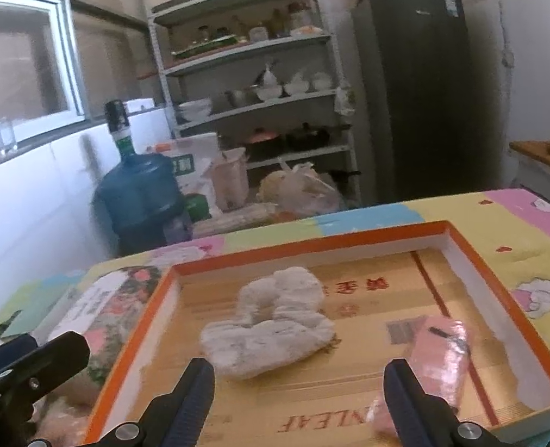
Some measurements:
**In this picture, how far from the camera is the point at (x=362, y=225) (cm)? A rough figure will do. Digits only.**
42

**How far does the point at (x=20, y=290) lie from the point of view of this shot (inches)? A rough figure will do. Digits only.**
21

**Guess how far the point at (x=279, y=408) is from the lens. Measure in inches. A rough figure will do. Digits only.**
8

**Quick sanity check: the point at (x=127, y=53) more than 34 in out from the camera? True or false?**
True.

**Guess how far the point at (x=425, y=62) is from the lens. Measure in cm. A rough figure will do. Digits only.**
152

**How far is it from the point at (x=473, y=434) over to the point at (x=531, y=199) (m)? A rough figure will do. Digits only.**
0.48

